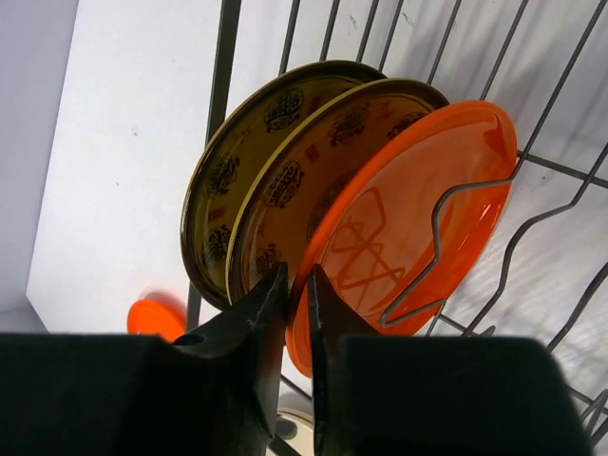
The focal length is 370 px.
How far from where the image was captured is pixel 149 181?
0.42m

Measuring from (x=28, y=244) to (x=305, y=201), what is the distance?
2.323 ft

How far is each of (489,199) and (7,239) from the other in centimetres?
74.2

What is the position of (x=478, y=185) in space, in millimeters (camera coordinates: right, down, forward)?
(84, -20, 188)

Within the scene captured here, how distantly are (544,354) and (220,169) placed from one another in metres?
0.15

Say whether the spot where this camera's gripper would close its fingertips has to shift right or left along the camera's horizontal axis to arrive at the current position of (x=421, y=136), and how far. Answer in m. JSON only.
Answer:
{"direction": "right", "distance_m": 0.046}

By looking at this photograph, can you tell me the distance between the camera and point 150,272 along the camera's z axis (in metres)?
0.47

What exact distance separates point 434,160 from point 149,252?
0.39m

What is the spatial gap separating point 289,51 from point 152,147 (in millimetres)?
203

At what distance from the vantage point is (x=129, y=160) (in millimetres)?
429

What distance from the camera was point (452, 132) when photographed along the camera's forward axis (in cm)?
15.5

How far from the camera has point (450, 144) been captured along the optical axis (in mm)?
163

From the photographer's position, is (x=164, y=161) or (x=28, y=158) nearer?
(x=164, y=161)

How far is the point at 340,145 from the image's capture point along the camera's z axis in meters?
0.16

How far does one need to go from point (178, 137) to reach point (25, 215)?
41.5cm

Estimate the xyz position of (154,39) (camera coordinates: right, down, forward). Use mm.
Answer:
(-152, -178, 354)

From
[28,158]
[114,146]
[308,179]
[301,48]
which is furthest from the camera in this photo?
[28,158]

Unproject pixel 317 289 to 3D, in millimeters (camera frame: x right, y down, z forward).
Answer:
(2, 19, 111)

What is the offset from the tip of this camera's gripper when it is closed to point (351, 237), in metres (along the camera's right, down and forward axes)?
(0.024, -0.013, 0.024)

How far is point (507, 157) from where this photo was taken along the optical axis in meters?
0.18

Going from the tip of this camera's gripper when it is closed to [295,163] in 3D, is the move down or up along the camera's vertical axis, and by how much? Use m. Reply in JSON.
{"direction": "up", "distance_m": 0.044}

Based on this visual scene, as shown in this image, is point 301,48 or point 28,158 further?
point 28,158

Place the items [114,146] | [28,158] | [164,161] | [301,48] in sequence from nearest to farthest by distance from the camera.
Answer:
[301,48], [164,161], [114,146], [28,158]

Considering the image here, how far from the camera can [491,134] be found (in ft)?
0.55

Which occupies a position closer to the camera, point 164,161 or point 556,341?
point 556,341

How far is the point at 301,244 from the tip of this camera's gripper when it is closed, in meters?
0.03

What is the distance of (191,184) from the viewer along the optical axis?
15.7 centimetres
